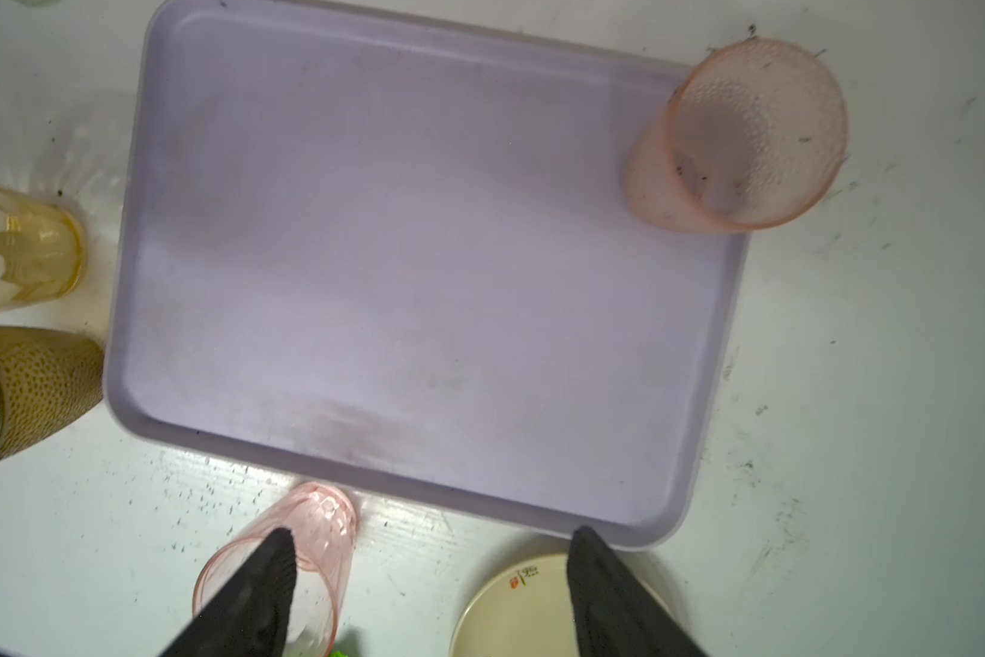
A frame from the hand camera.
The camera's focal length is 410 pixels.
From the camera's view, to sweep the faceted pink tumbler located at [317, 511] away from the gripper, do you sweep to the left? Yes
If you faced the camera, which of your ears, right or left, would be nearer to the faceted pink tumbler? Right
